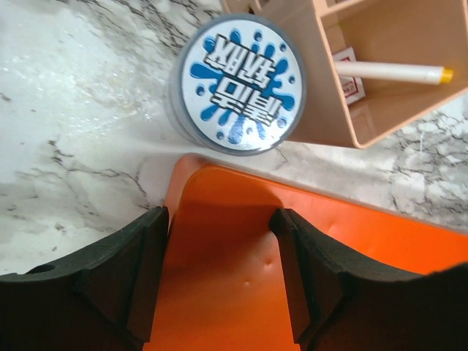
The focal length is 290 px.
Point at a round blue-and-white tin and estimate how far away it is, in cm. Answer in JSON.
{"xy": [236, 91], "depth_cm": 13.4}
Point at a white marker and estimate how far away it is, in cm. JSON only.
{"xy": [414, 73], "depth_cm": 16.1}
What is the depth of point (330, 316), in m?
0.07
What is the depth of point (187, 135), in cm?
19.3
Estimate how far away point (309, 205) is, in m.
0.15
